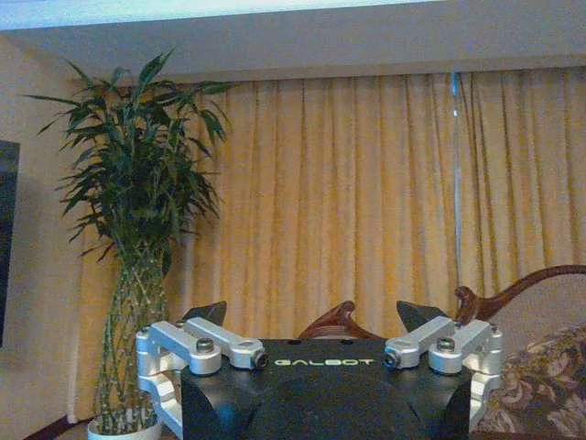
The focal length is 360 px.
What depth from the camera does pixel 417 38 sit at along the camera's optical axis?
1.93 m

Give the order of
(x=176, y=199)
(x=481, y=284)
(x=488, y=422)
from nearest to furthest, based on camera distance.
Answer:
(x=488, y=422) < (x=176, y=199) < (x=481, y=284)

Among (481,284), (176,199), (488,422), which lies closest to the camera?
(488,422)

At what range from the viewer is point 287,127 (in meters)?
2.45

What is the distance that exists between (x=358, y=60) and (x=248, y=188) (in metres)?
1.05

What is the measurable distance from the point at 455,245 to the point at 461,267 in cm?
13.9

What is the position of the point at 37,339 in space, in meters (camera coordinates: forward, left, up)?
(2.108, 1.520, -0.679)

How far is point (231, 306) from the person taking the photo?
2.32 metres

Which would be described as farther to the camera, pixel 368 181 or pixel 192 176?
pixel 368 181

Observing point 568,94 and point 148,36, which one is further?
point 568,94

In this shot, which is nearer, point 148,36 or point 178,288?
point 148,36

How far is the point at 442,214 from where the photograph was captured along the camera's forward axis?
2258mm

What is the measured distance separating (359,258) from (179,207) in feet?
3.76

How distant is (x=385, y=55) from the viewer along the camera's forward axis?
2.10m

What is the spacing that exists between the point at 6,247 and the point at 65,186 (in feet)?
2.46

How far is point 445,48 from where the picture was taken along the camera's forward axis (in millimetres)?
2019

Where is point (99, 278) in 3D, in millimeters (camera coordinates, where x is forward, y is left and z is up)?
(2444, 1332, -366)

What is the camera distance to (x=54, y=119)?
7.302ft

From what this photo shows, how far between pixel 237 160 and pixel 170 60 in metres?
0.72

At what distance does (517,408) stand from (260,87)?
2.29 m

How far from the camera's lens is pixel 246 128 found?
2.48 meters

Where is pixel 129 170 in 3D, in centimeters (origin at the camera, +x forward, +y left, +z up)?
(165.0, 75.8, 25.1)

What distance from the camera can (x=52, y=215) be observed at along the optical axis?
2.22 metres
